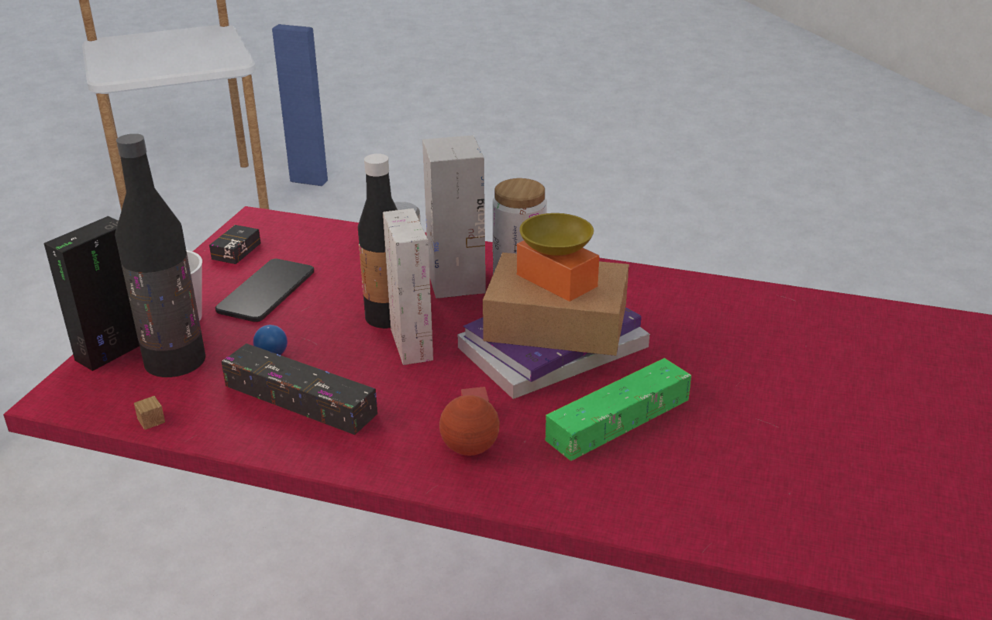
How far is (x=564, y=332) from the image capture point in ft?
4.13

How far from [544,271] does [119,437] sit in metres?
0.53

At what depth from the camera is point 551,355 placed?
126.5 centimetres

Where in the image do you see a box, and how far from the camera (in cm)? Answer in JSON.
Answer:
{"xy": [235, 244], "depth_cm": 153.5}

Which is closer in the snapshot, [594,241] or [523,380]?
[523,380]

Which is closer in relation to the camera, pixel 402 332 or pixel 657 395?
pixel 657 395

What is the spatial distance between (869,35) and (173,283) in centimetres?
370.9

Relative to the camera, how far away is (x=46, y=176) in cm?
333.2

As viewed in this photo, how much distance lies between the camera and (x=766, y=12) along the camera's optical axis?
4.83 metres

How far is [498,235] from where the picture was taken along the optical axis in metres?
1.44

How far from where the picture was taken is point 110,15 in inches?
190.38

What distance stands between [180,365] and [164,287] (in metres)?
0.11

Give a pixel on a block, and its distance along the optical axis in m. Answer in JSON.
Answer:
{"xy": [149, 412], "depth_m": 1.200}

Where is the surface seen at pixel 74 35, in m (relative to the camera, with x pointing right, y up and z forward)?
(-1.852, 1.208, 4.587)

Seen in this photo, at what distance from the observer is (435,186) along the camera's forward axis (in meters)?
1.36

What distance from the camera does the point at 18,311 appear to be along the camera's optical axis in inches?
103.84

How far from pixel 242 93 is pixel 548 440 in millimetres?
3119

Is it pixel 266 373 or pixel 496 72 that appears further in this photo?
pixel 496 72

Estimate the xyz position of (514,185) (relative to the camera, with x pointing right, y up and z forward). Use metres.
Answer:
(0.025, 0.170, 1.430)
